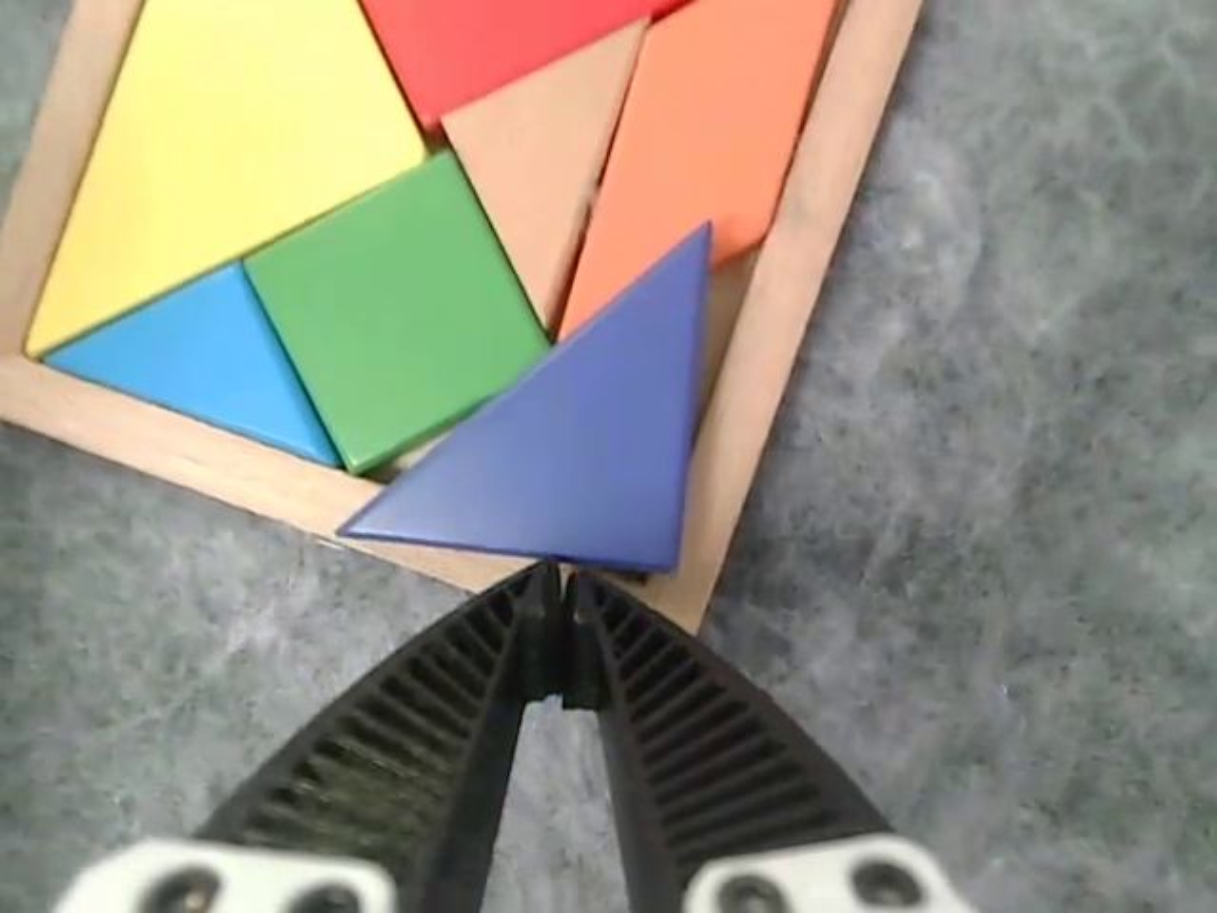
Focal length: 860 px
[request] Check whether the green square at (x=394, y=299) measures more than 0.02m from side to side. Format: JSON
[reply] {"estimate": true}
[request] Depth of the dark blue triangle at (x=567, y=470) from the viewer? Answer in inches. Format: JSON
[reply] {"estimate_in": 4.7}
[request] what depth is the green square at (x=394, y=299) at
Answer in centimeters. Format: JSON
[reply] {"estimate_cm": 13.0}
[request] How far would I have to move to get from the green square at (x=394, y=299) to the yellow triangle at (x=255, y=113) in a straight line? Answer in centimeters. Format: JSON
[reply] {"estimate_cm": 3.6}
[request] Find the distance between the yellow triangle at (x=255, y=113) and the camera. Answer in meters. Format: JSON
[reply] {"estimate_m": 0.132}
